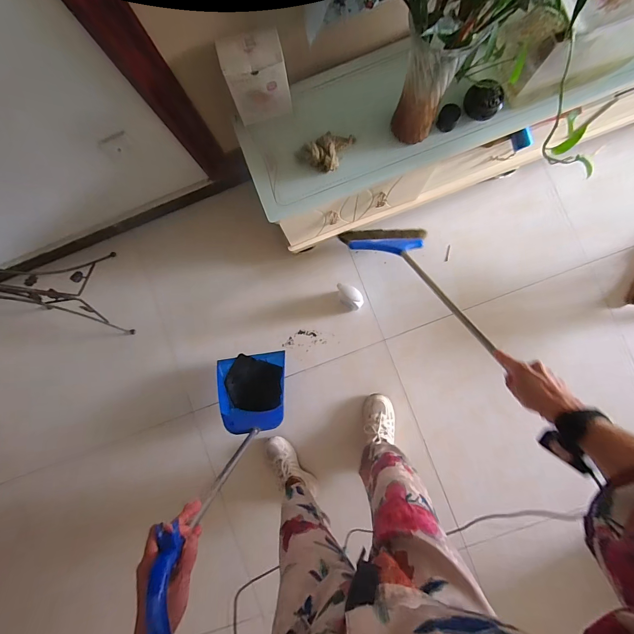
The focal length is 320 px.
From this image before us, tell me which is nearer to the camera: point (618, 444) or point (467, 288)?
point (618, 444)

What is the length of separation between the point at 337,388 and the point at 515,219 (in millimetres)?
946

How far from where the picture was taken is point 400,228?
1.194m

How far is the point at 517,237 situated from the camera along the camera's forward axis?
1242 millimetres

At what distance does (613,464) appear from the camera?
37.3 cm

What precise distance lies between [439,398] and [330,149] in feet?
3.080

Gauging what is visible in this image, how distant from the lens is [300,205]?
2.921ft

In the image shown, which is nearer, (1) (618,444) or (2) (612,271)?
(1) (618,444)

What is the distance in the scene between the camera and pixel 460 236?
1.218 m

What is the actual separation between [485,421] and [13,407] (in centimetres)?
191.2

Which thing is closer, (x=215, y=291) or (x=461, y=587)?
(x=461, y=587)

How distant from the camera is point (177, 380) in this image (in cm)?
125.2

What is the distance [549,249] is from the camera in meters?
1.238

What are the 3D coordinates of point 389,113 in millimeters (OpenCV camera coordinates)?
(191, -537, 847)

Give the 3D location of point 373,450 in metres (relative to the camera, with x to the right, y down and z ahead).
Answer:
(0.181, 0.426, 1.025)

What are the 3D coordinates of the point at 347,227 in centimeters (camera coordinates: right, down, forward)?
(11.0, -31.9, 115.3)

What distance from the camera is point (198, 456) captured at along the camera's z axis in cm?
124.9

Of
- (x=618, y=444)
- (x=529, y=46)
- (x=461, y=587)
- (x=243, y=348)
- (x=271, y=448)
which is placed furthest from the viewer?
(x=243, y=348)

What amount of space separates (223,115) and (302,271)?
1.855 ft

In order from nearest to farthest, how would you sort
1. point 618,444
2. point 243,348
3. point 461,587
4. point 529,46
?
point 618,444 → point 461,587 → point 529,46 → point 243,348

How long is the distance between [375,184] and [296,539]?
3.089 ft

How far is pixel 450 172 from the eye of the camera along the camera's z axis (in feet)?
3.436

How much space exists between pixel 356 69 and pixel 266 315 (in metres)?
0.825
